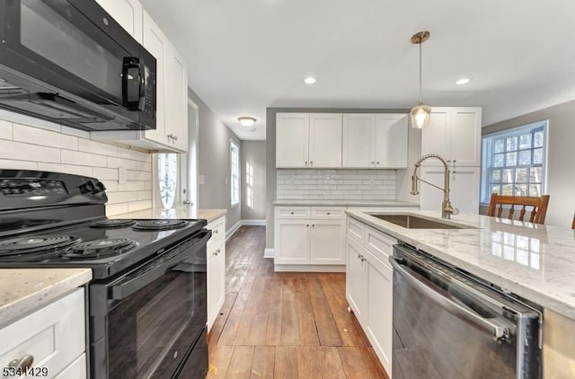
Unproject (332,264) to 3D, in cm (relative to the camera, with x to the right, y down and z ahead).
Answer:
(59, 97, 315)

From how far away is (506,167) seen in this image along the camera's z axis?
14.9 ft

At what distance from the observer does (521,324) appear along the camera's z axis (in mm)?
555

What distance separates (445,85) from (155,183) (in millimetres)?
3304

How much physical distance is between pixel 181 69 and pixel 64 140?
95 centimetres

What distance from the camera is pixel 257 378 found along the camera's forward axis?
1.43 m

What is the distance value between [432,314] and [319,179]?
297 cm

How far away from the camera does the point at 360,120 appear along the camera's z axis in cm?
345

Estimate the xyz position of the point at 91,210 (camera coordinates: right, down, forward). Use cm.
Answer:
(-104, 11, 128)

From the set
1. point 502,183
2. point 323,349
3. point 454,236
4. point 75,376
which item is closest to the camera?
point 75,376

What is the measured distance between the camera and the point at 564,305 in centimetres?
47

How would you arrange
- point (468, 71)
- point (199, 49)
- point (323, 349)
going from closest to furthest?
point (323, 349) < point (199, 49) < point (468, 71)

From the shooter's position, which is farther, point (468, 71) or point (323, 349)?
point (468, 71)

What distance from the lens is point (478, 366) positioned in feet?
2.21

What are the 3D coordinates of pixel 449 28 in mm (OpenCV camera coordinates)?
(1225, -1218, 1831)

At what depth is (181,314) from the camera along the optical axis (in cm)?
109

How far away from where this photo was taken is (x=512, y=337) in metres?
0.57

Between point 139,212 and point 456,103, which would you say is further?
point 456,103

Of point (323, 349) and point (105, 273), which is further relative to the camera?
point (323, 349)

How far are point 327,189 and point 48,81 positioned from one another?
3331mm

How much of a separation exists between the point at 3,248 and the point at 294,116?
3.14 metres

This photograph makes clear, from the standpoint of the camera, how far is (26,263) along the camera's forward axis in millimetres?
613

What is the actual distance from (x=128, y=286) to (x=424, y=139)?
11.4ft
